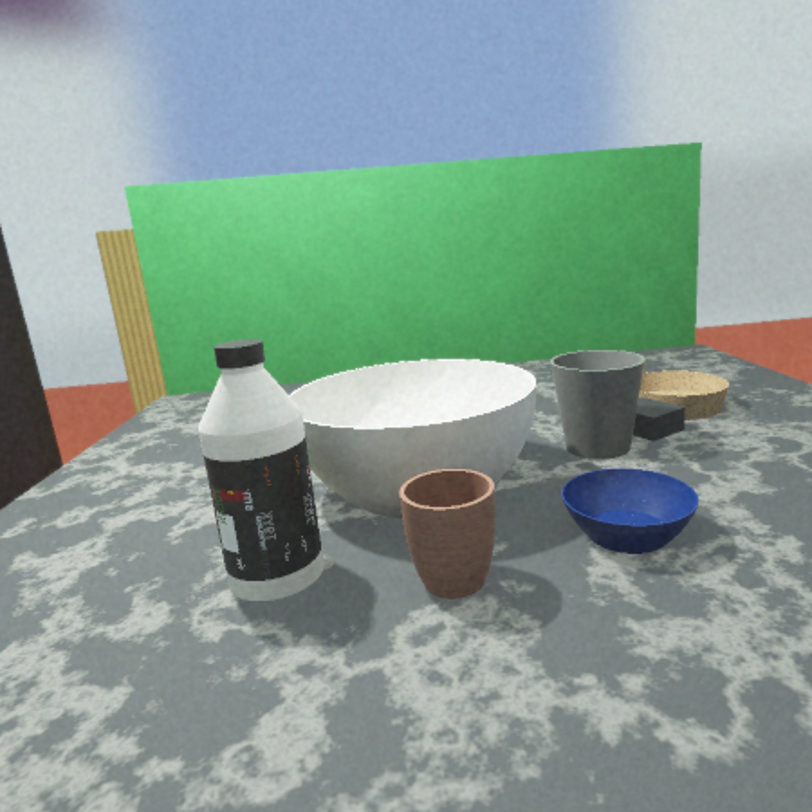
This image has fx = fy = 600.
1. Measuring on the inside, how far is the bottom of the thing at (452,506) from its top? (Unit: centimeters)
6.0
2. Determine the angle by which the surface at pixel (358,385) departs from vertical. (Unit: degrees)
6
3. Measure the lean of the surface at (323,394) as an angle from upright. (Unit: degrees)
6
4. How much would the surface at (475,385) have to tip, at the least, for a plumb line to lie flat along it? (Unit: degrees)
11
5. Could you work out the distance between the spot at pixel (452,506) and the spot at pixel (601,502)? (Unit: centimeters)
13.1
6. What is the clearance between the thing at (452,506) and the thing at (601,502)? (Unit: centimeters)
6.1
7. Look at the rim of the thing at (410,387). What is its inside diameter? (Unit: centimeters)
21.3
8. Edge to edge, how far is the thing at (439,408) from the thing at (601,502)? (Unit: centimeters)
4.8
